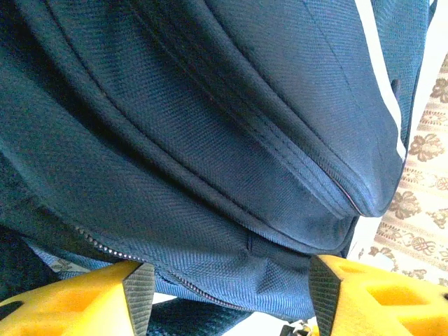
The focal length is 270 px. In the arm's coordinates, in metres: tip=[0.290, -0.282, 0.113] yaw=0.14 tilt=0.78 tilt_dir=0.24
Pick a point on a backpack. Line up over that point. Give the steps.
Backpack: at (213, 141)
Going straight down, the gripper lands at: (228, 266)
Offset right in the image ~ 0.006 m, ignoring height (the point only appears left of the landing spot because of the viewpoint)
Offset up in the image ~ 0.042 m
Image right, in the arm's axes = (cos(yaw), sin(yaw)) = (cos(0.14), sin(0.14)) = (0.990, 0.140)
Image up, in the arm's axes = (-sin(yaw), cos(yaw)) = (-0.140, 0.990)
Move = offset right * image right + offset up * image up = 0.006 * (0.990, 0.140) + 0.042 * (-0.140, 0.990) = (0.000, 0.042) m
Goal = tip + move = (0.290, -0.282) + (0.000, 0.042) = (0.290, -0.240) m
Length of the move = sqrt(0.000**2 + 0.042**2) = 0.042 m
Lined up to begin with (within 0.02 m)? 0.042 >= 0.02, so no
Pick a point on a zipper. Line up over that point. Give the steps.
Zipper: at (99, 244)
Going straight down, the gripper lands at: (228, 266)
Offset right in the image ~ -0.036 m
Offset up in the image ~ 0.023 m
Image right, in the arm's axes = (cos(yaw), sin(yaw)) = (cos(0.14), sin(0.14)) = (0.990, 0.140)
Image up, in the arm's axes = (-sin(yaw), cos(yaw)) = (-0.140, 0.990)
Move = offset right * image right + offset up * image up = -0.036 * (0.990, 0.140) + 0.023 * (-0.140, 0.990) = (-0.039, 0.018) m
Goal = tip + move = (0.290, -0.282) + (-0.039, 0.018) = (0.251, -0.264) m
Length of the move = sqrt((-0.039)**2 + 0.018**2) = 0.043 m
Lined up to begin with (within 0.02 m)? 0.043 >= 0.02, so no
